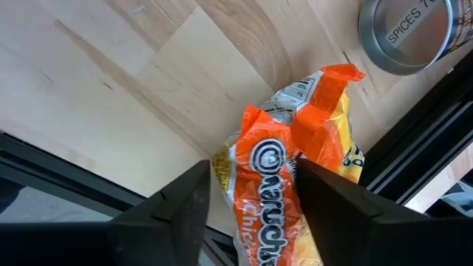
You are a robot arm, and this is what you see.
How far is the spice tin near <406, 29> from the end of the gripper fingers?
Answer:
~106 millimeters
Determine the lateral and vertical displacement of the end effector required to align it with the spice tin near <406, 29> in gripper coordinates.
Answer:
78 millimeters to the right / 61 millimeters up
